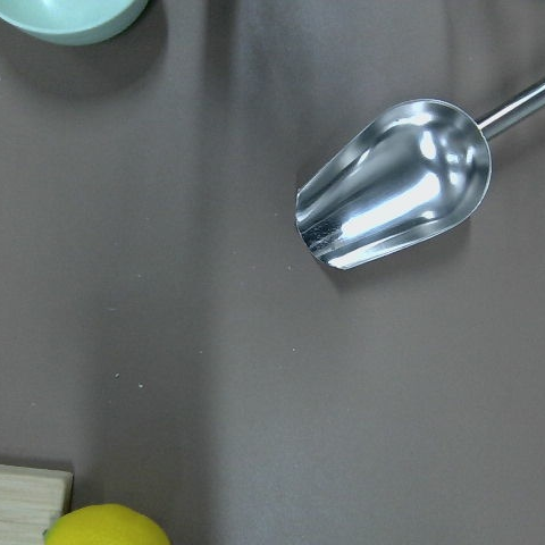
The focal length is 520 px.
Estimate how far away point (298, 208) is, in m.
0.395
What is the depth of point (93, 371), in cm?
39.1
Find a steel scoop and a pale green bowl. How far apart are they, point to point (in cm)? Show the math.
Steel scoop: at (394, 187), depth ≈ 38.4 cm
Pale green bowl: at (65, 17), depth ≈ 40.0 cm
Difference across the image ≈ 28.2 cm
Depth difference = 40.0 - 38.4 = 1.6 cm
Straight-line distance = √(difference across the image² + depth difference²) = √(28.2² + 1.6²) = 28.2 cm
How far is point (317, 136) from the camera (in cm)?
41.0
